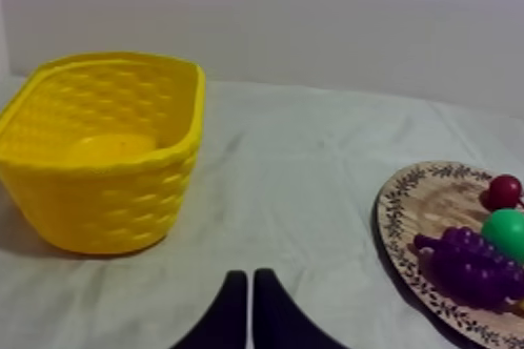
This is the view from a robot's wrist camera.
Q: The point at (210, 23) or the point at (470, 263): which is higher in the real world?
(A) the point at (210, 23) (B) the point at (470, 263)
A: A
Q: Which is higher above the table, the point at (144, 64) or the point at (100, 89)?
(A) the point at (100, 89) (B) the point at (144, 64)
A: B
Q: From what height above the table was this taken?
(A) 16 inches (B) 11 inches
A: B
